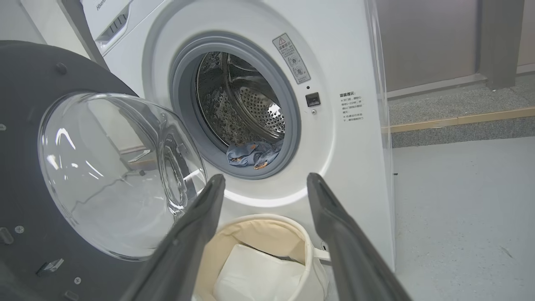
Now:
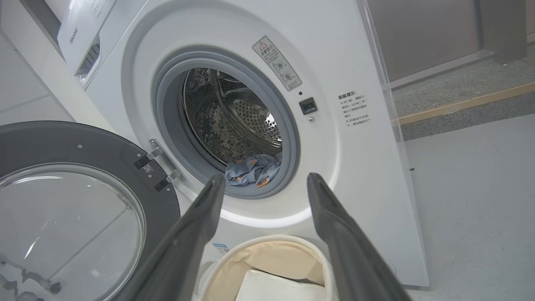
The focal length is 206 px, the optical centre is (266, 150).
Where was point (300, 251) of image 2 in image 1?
[286, 230]
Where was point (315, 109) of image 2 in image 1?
[318, 103]
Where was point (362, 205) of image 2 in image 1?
[347, 192]
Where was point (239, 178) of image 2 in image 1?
[239, 159]
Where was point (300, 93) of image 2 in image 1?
[307, 87]
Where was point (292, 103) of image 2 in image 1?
[299, 95]
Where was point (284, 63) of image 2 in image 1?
[298, 59]
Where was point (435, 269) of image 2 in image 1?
[402, 261]
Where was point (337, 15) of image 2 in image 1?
[350, 26]
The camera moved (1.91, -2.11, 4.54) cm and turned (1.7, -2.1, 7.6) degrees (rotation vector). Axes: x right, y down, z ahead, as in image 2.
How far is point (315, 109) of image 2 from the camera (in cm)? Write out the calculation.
In image 1: (318, 103)
Lens distortion: small
Without the rotation = (318, 103) rotated by (-1.7, 2.1, -7.6) degrees = (319, 102)
Parallax in y = 102 - 109 = -7 px, too small to triangulate
Depth by eye ≈ 30.9 cm
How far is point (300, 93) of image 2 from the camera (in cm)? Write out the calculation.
In image 1: (307, 87)
Lens distortion: small
Without the rotation = (307, 87) rotated by (-1.7, 2.1, -7.6) degrees = (306, 88)
Parallax in x = 306 - 300 = 6 px, too small to triangulate
Depth by eye ≈ 30.5 cm
